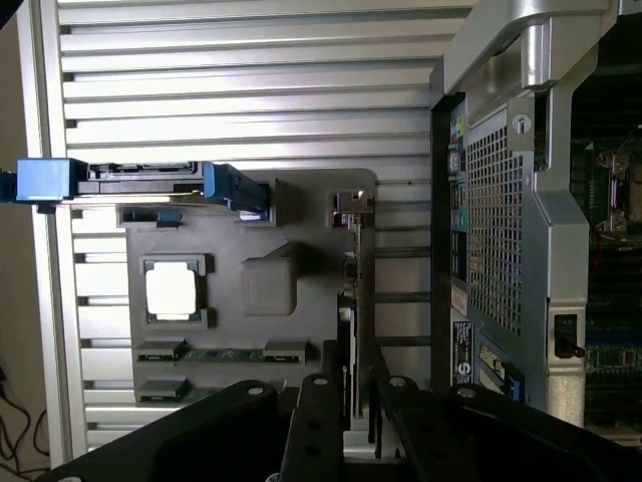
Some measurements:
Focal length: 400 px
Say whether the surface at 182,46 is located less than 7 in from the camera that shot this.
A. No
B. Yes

A

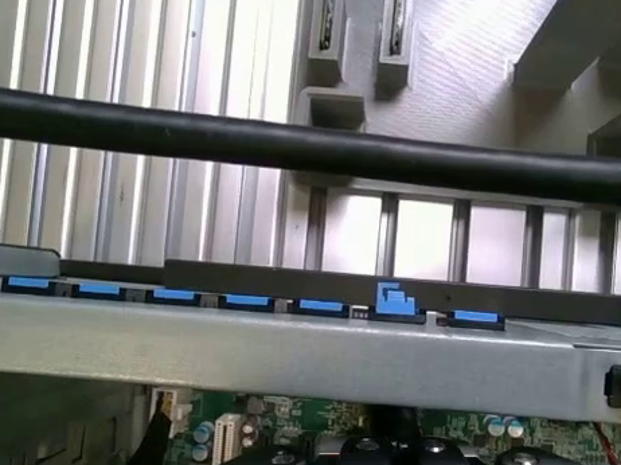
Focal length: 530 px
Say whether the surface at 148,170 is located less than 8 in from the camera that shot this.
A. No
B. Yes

A

